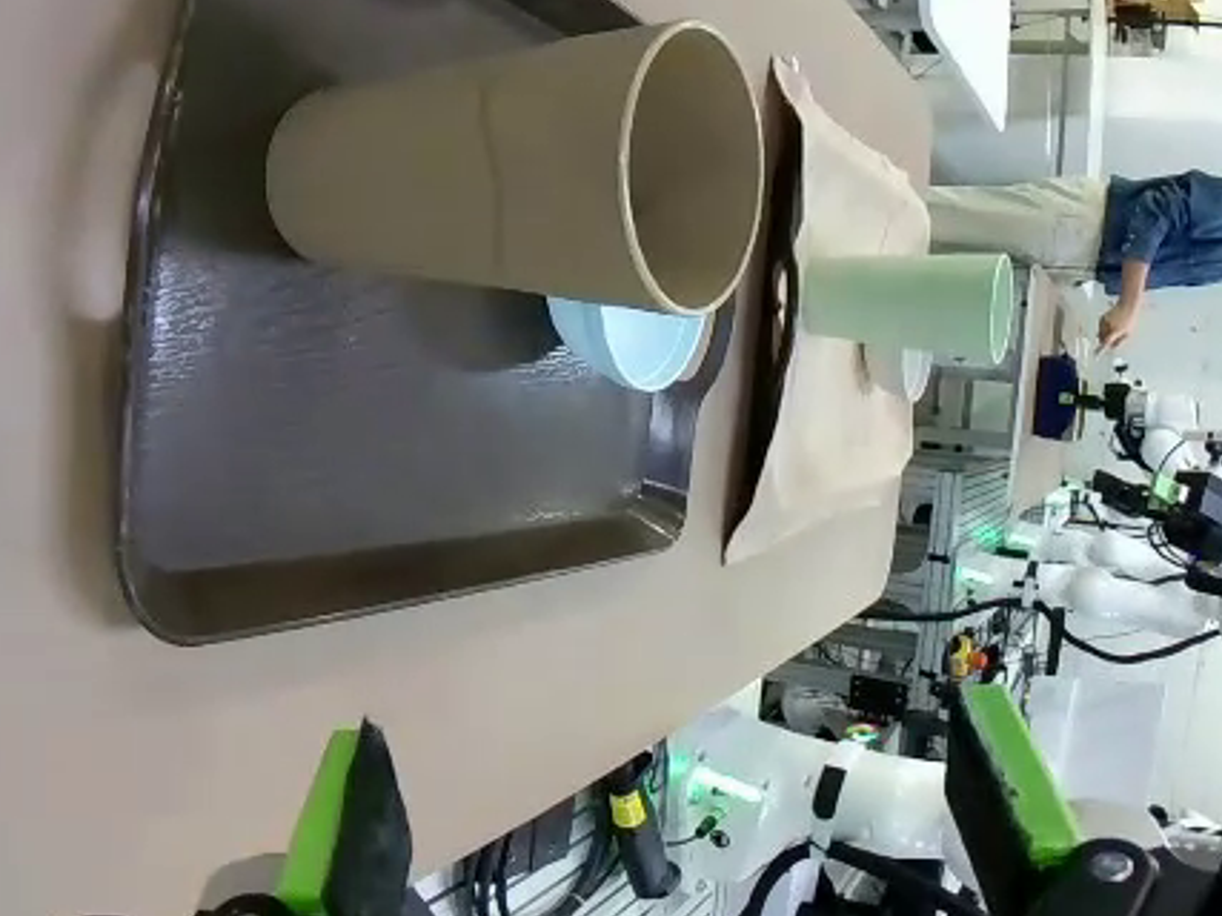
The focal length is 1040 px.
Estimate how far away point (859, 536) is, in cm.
107.9
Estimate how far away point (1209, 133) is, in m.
4.01
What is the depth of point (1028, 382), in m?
2.40
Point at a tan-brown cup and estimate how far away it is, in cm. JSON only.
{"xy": [496, 176], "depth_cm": 27.7}
